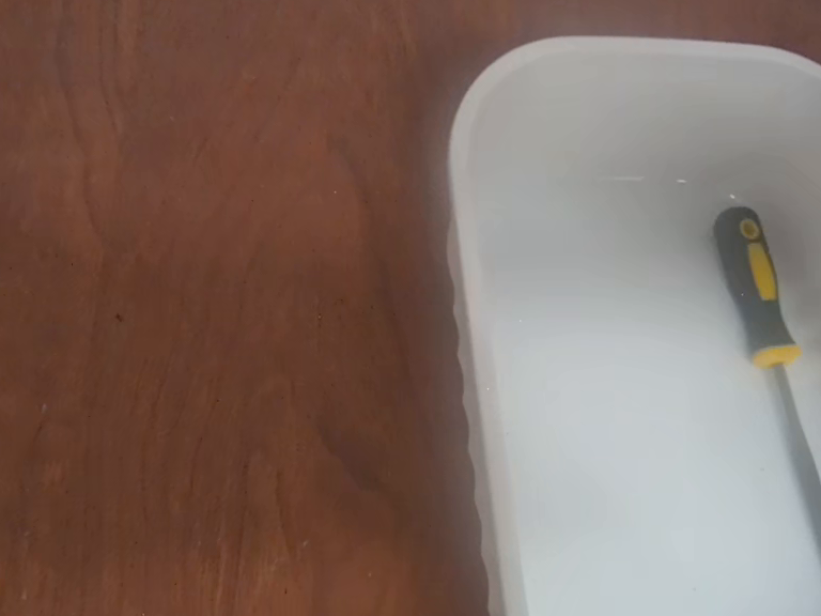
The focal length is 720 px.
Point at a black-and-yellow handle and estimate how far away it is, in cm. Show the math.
Position in the image: (738, 228)
Endpoints: (730, 207), (778, 366)
Span in pixels = √((778 - 730)² + (366 - 207)²) = 166 px
True span ≈ 6.3 cm
Distance from the camera = focal length × true span / span in pixels = 720 × 6.3 / 166 = 27.3 cm
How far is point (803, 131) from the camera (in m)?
0.289
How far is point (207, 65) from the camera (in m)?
0.288
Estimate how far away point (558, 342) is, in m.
0.270
